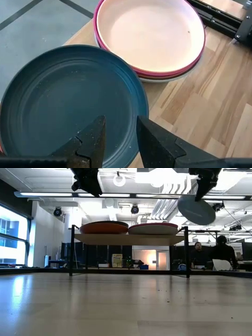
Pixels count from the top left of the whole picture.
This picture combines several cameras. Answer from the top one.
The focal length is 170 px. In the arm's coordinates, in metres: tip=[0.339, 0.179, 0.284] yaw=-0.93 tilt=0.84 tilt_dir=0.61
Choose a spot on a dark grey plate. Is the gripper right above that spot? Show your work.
Dark grey plate: at (69, 103)
Going straight down, the gripper lands at: (113, 153)
Gap right in the picture ≈ -0.061 m
Gap up in the picture ≈ 0.070 m
Picture right, in the arm's axes = (cos(yaw), sin(yaw)) = (cos(-0.93), sin(-0.93)) = (0.598, -0.802)
Picture up, in the arm's axes = (-sin(yaw), cos(yaw)) = (0.802, 0.598)
Move = gap right * picture right + gap up * picture up = -0.061 * (0.598, -0.802) + 0.070 * (0.802, 0.598) = (0.020, 0.091) m
Goal = tip + move = (0.339, 0.179) + (0.020, 0.091) = (0.359, 0.270) m
Length of the move = sqrt(0.020^2 + 0.091^2) = 0.093 m
Lined up (within 0.02 m)? 0.093 >= 0.02, so no
